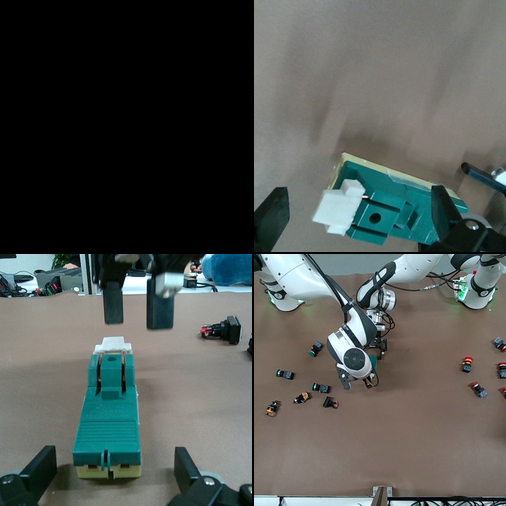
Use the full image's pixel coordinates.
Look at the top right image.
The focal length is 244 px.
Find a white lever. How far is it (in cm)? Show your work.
Location: (338, 207)
Edge pixels: (327, 232), (349, 179)
Size in pixels = √((349 - 327)² + (232 - 179)²) = 57 px
Actual size ≈ 3.9 cm
Depth = focal length · actual size / size in pixels = 244 · 3.9 / 57 = 16.7 cm
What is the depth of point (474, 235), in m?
0.097
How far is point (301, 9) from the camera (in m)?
0.176
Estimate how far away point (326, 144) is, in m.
0.201
